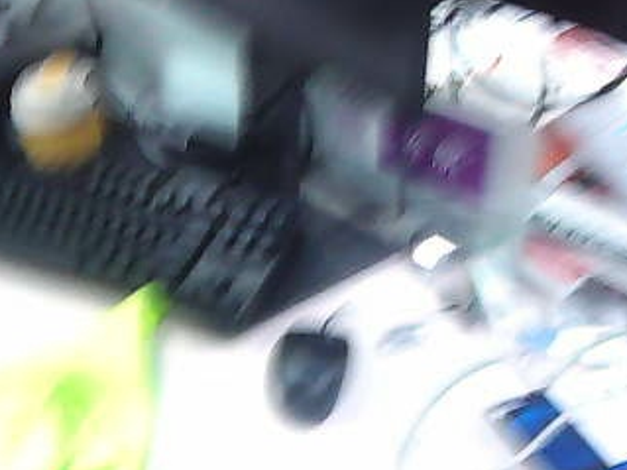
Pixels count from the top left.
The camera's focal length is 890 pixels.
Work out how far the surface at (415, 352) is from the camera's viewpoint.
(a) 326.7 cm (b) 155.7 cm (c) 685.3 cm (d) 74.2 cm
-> (d) 74.2 cm
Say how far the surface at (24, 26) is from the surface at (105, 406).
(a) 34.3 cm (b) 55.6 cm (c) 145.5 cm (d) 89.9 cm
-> (b) 55.6 cm
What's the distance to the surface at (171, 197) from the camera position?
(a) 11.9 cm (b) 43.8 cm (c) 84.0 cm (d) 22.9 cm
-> (c) 84.0 cm
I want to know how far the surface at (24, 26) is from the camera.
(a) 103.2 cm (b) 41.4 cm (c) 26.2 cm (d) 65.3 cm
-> (a) 103.2 cm
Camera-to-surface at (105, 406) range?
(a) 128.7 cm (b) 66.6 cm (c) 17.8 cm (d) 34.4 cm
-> (b) 66.6 cm
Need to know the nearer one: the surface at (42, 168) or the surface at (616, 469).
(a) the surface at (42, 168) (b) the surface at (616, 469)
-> (b) the surface at (616, 469)
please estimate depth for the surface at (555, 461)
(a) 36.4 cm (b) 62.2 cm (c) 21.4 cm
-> (b) 62.2 cm
